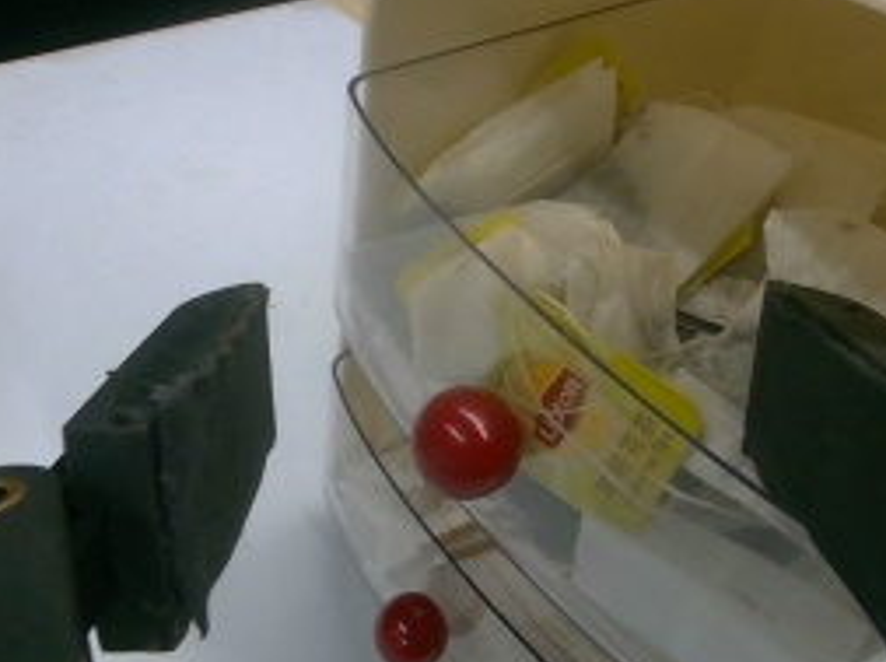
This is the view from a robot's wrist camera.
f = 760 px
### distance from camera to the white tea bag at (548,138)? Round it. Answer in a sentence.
The white tea bag at (548,138) is at a depth of 17 centimeters.

